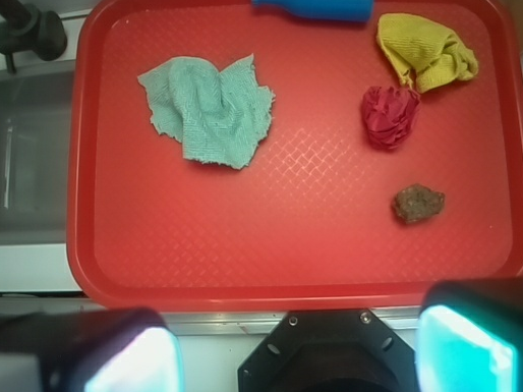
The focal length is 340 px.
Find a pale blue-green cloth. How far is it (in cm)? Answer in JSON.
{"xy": [210, 106], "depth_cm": 29.9}
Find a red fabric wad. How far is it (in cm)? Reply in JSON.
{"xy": [389, 116], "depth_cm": 28.3}
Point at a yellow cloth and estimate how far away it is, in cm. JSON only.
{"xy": [424, 51], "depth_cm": 28.3}
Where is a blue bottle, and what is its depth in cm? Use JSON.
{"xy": [317, 1], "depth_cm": 30.4}
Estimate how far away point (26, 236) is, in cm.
31.7
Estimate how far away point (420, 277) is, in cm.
30.0
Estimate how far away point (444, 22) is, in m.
0.320
